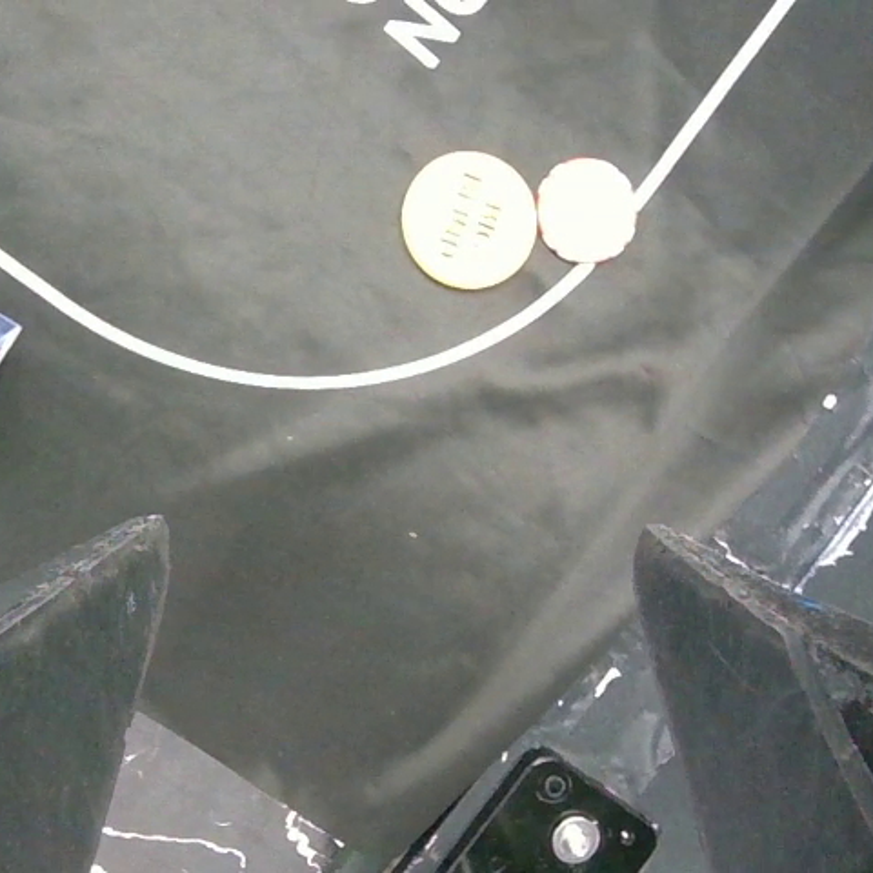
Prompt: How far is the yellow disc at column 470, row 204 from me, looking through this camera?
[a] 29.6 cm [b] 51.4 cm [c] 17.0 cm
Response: [a]

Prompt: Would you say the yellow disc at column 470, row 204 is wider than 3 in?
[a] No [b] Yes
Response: [a]

